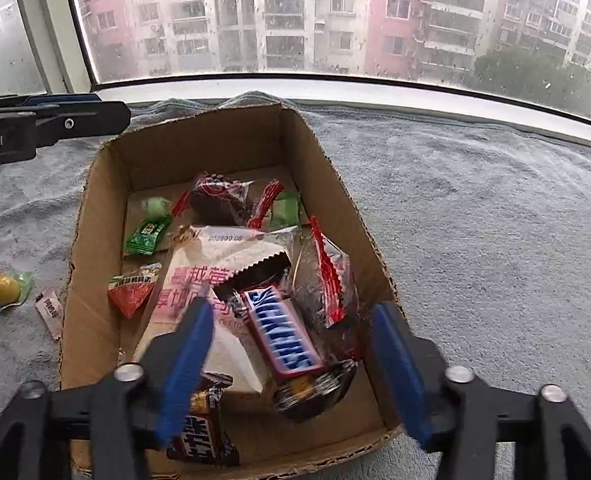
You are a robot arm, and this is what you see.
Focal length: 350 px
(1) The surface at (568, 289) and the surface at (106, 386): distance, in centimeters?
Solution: 31 cm.
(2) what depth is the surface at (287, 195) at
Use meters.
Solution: 0.28 m.
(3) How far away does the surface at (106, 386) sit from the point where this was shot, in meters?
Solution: 0.07 m.
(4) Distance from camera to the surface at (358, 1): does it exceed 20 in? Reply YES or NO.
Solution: NO.
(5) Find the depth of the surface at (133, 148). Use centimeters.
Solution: 26 cm.
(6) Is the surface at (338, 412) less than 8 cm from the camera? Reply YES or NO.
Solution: NO.
